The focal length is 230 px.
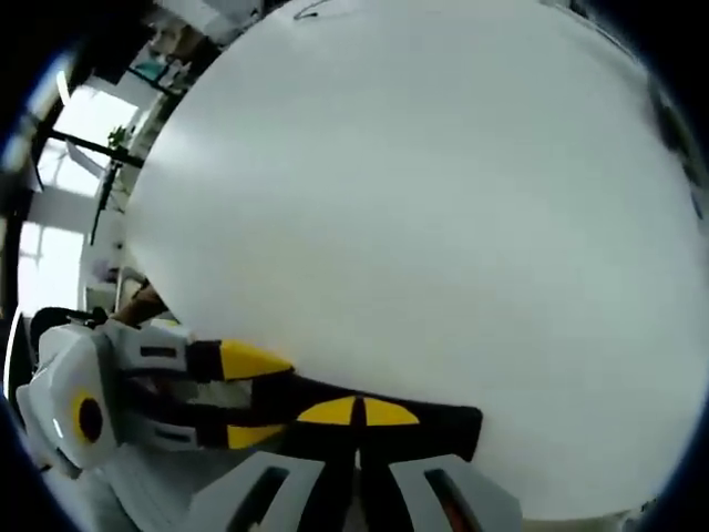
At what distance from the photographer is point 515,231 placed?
0.352 ft

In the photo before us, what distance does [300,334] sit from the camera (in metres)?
0.15

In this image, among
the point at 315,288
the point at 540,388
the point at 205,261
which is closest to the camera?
the point at 540,388

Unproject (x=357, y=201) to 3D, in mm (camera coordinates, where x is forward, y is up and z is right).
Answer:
(144, 55, 0)

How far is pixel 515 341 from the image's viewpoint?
10.3 cm

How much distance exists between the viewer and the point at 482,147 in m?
0.12

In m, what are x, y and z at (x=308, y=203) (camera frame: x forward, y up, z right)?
(0.158, 0.060, -0.035)

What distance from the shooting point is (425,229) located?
0.13m

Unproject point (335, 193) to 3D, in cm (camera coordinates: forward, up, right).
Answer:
(15.1, 6.4, -1.5)

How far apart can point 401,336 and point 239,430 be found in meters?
0.10

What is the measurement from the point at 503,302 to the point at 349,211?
107 mm

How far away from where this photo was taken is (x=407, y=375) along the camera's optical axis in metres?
0.12

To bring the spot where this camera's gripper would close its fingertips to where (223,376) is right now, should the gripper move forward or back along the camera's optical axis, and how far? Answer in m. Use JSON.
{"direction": "back", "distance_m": 0.041}

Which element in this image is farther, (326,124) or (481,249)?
(326,124)

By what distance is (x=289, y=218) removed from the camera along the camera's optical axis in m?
0.16

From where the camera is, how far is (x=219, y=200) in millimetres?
202

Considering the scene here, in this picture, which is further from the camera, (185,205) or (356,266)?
(185,205)

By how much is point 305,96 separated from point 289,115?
2.9cm

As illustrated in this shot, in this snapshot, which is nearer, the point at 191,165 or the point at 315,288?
the point at 315,288

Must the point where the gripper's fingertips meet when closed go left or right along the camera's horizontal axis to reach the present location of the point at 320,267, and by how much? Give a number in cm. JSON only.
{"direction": "left", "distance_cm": 3.4}

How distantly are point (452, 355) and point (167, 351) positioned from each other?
13.9cm

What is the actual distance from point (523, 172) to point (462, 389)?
0.14 m

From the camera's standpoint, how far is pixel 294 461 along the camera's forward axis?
5.4 centimetres

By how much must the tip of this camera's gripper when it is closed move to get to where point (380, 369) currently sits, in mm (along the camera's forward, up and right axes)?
(1, 8, 2)

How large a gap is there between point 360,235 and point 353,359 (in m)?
0.07

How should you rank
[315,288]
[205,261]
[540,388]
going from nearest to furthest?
[540,388] < [315,288] < [205,261]

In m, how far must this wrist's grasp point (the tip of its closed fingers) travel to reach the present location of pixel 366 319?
0.04
